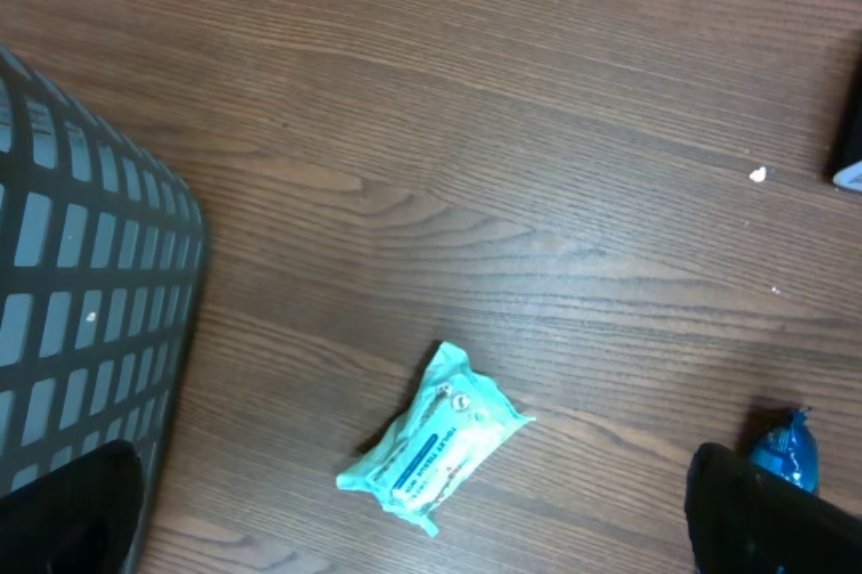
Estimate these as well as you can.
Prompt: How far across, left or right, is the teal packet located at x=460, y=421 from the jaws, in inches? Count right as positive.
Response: 1.4

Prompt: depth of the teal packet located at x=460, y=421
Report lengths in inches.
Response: 14.0

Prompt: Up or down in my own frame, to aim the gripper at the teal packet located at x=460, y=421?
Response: down

